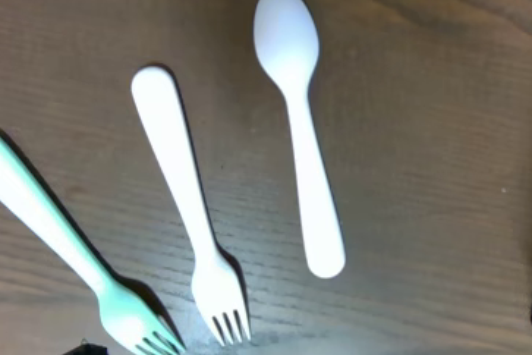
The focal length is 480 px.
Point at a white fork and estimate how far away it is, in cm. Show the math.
Position in the image: (216, 283)
Edge pixels: (149, 68), (233, 343)
Span in pixels = sqrt((233 - 149)^2 + (343 - 68)^2) = 288 px
Physical span: about 16.0 cm
Depth = focal length * physical span / span in pixels = 480 * 16.0 / 288 = 26.7 cm
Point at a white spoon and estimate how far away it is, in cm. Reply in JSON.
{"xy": [285, 27], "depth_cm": 25.2}
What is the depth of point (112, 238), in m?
0.263
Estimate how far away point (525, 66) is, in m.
0.275
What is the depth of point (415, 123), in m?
0.273
